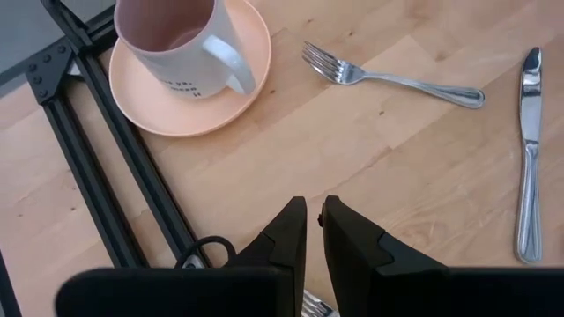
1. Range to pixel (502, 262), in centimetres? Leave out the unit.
24.6
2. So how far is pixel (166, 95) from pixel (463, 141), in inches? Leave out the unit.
12.5
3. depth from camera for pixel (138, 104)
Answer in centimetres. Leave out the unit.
31.6
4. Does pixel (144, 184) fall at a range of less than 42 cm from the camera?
Yep
